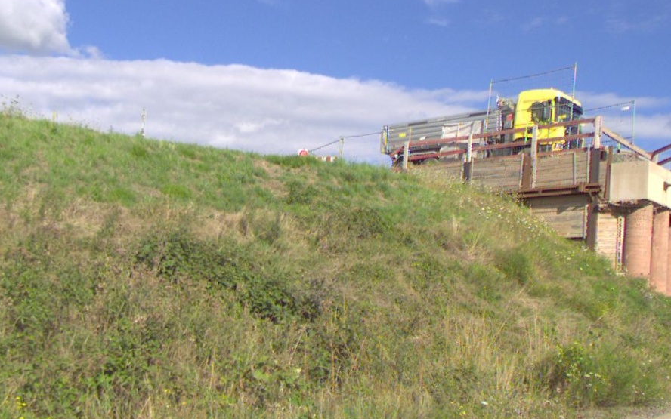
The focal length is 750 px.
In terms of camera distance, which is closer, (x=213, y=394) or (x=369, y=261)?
(x=213, y=394)

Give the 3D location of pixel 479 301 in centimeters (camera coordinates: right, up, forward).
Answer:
(313, -198, 1697)

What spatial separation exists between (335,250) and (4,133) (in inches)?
314

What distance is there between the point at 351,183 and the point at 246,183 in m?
3.68

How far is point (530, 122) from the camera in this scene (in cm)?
3166

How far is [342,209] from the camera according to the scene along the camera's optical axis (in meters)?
19.0

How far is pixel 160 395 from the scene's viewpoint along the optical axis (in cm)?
616

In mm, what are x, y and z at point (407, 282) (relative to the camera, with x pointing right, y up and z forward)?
(1428, -1428, 15324)

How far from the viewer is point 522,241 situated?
2220 cm

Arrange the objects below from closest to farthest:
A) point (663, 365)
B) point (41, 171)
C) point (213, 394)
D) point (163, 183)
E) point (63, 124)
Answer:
point (213, 394)
point (663, 365)
point (41, 171)
point (163, 183)
point (63, 124)

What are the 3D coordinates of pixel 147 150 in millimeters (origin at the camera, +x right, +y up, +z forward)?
(-4978, 1510, 19600)

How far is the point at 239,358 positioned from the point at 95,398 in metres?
1.75

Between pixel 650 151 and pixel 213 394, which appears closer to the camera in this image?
pixel 213 394

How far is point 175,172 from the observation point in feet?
62.9

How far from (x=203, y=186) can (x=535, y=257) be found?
27.8ft

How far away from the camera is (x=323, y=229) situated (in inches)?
679

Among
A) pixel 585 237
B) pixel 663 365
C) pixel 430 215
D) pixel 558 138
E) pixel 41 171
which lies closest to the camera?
pixel 663 365

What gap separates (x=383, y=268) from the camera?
16013mm

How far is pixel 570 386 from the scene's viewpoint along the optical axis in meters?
9.34

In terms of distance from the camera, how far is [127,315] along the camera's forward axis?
7.47 meters

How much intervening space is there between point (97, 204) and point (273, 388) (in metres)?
9.41

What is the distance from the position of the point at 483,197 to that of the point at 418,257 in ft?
33.0
